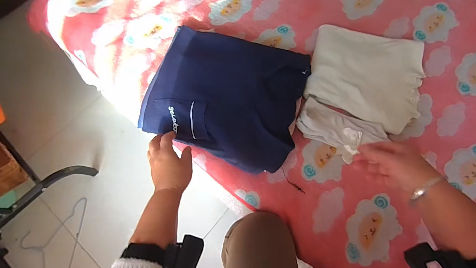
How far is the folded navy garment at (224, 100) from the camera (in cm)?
54.7
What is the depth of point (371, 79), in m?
0.59
